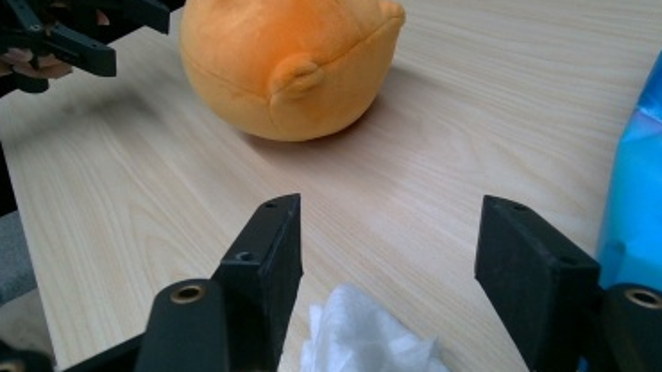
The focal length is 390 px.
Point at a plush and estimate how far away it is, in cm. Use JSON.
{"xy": [287, 42], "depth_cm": 20.3}
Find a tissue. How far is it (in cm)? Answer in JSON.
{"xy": [373, 369], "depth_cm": 13.5}
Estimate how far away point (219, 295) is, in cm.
6.5
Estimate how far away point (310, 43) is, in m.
0.205
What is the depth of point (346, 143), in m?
0.267
